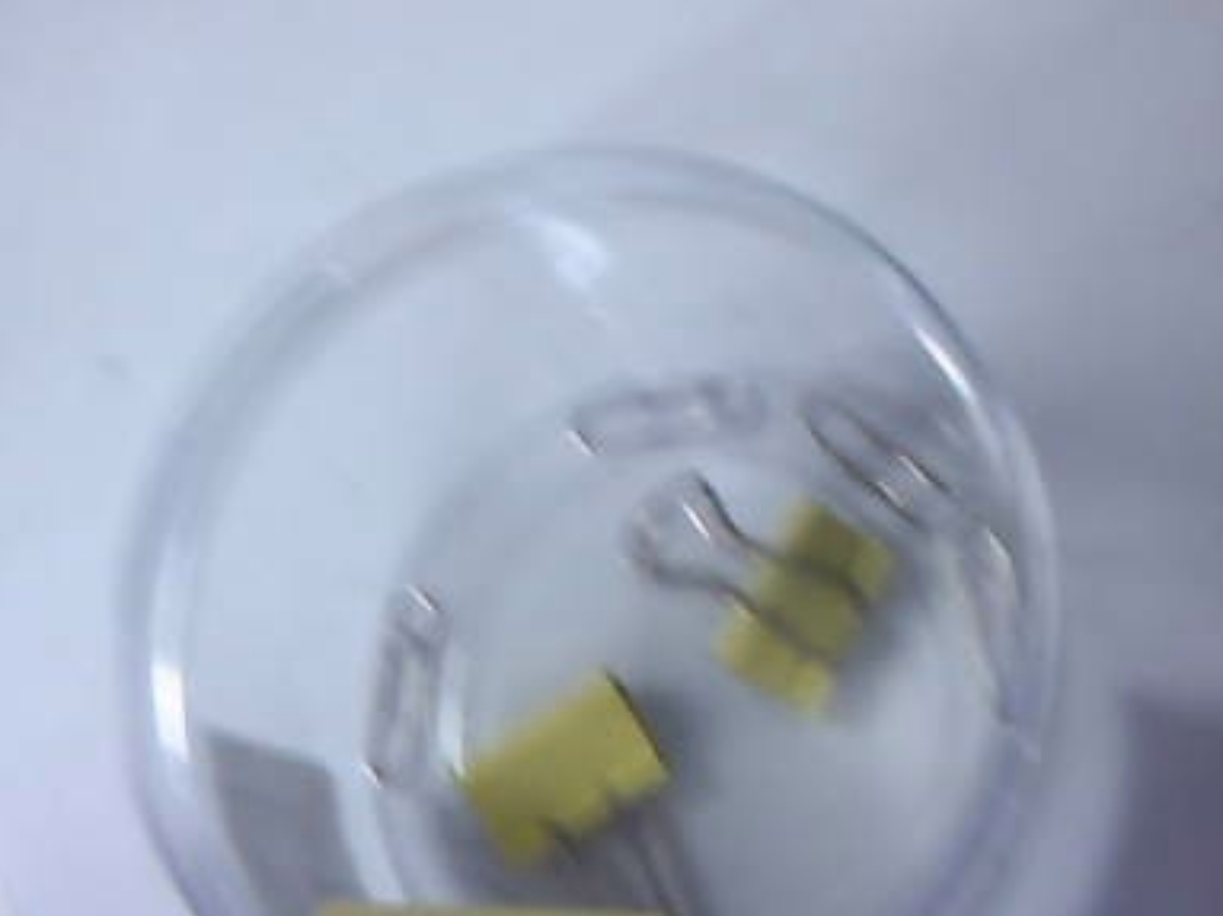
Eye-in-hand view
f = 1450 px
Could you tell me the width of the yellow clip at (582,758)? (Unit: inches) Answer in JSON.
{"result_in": 0.7}

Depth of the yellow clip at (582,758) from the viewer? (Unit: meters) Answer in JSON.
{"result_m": 0.199}

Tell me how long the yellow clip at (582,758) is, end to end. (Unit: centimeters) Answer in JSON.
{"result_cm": 2.5}

